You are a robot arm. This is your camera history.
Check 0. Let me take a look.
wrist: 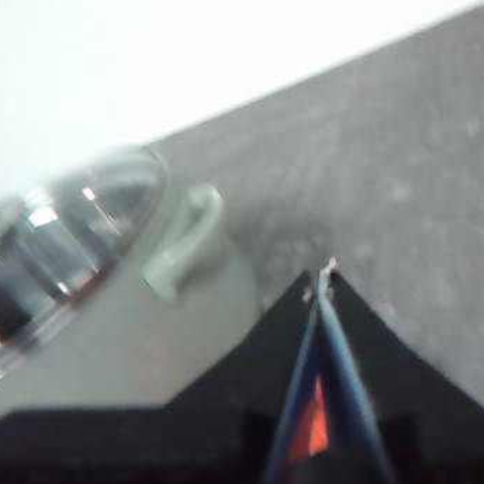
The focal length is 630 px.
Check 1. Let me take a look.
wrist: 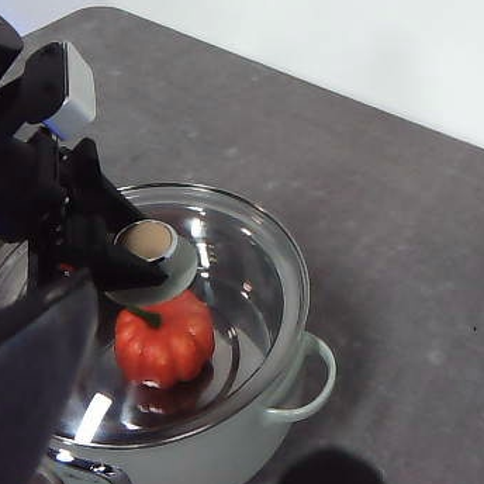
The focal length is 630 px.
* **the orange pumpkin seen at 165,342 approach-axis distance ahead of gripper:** 292 mm
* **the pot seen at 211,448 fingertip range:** 342 mm
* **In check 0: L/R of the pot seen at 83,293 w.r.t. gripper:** left
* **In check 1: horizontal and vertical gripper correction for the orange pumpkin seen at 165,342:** 118 mm to the left, 233 mm down
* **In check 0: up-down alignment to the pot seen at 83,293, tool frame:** 106 mm down
